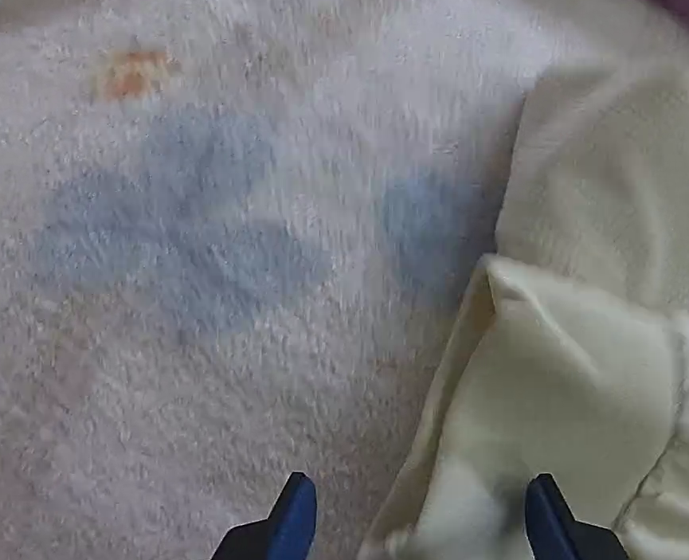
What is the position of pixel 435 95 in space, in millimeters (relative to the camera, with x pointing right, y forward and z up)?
(39, 211, 86)

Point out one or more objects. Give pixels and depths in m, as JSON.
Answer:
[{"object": "bed", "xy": [21, 342], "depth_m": 0.157}]

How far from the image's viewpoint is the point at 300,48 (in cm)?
21.8

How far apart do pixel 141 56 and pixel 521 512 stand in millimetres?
252

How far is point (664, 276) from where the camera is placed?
135 mm

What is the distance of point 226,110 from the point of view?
201mm

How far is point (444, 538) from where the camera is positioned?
10.5 cm

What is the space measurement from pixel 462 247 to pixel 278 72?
0.12 meters

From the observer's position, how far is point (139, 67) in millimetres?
210

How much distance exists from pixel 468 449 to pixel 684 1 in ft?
1.04

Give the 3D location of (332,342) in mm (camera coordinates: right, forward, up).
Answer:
(-4, 164, -21)

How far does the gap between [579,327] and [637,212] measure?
0.06 m

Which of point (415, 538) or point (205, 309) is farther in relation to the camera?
point (205, 309)

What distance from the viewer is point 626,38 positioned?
0.796 feet

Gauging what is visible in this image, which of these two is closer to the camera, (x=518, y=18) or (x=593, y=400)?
(x=593, y=400)

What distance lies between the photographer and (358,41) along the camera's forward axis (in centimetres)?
22.2

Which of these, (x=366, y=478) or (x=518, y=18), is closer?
(x=366, y=478)

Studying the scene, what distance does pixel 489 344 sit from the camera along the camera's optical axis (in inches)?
4.66
